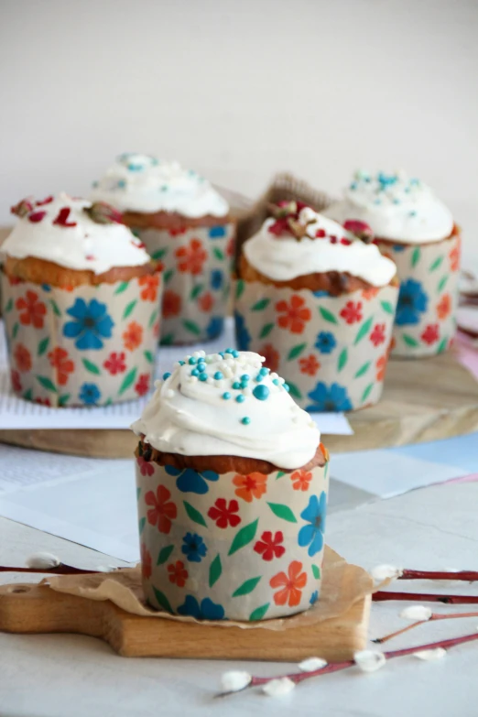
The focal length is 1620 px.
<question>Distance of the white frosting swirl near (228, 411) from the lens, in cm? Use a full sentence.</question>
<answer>The white frosting swirl near (228, 411) is at a depth of 59.9 cm.</answer>
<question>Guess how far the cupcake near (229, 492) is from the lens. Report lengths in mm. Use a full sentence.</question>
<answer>From the viewpoint of this photo, the cupcake near (229, 492) is 590 mm away.</answer>
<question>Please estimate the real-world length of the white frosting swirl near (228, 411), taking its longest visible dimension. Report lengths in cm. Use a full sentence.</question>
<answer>The estimated length of the white frosting swirl near (228, 411) is 6.3 cm.</answer>
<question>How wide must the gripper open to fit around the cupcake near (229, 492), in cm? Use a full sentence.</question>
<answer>The width of the cupcake near (229, 492) is 7.0 cm.</answer>
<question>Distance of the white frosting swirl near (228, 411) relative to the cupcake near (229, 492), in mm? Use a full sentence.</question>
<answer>The segment joining the cupcake near (229, 492) and the white frosting swirl near (228, 411) has a length of 30 mm.</answer>
